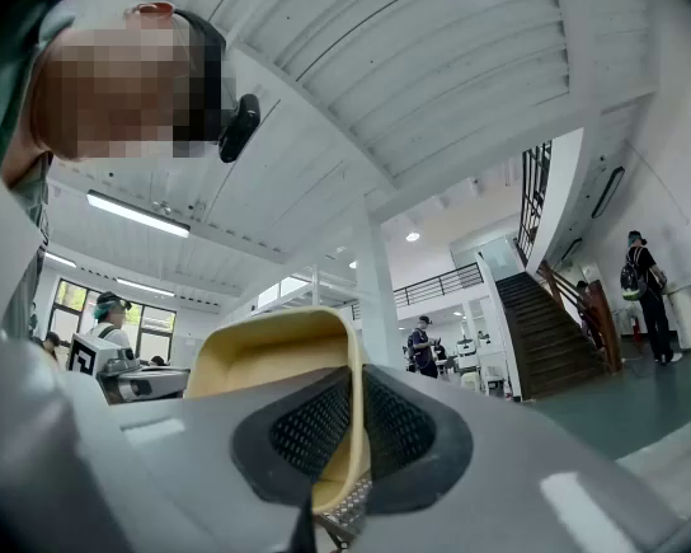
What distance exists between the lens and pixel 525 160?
7.505ft

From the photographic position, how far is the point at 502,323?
2.185 metres

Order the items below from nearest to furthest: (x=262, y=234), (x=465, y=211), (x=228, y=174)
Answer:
(x=228, y=174), (x=262, y=234), (x=465, y=211)

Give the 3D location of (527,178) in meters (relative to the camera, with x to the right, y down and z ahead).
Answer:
(3.670, -2.017, 2.666)

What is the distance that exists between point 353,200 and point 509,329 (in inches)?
107.34

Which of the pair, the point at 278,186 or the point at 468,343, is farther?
the point at 468,343

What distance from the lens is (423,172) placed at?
1.513 meters

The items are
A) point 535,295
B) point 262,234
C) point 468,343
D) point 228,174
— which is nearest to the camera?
point 228,174

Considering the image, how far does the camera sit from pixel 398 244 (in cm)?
831.9

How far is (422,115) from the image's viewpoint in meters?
1.142

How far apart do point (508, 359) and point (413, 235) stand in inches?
207.35

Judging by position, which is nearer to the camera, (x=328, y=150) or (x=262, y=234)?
(x=328, y=150)

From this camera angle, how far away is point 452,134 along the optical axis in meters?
1.259

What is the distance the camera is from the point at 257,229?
2330 millimetres

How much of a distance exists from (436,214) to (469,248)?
1.977 m

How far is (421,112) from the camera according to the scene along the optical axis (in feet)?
3.692

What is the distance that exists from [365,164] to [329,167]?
0.370 m

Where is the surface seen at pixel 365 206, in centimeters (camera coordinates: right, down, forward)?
(19.6, -72.1, 189.9)

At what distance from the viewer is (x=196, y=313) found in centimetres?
462.3

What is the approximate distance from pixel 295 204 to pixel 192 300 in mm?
4754

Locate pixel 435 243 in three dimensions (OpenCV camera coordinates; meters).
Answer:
(3.609, -1.347, 7.197)

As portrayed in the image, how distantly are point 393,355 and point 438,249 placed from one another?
6.792 meters

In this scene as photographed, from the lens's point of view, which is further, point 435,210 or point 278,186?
point 435,210
